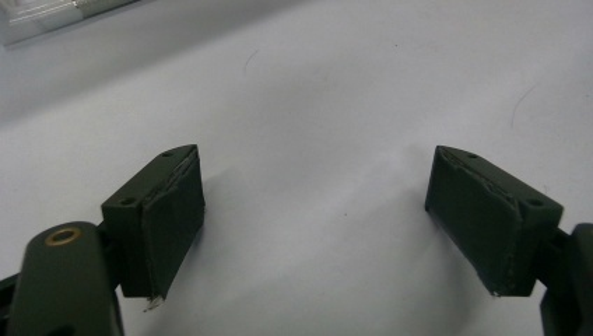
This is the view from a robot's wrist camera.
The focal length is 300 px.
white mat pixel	x=336, y=91
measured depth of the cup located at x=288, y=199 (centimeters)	Not found.
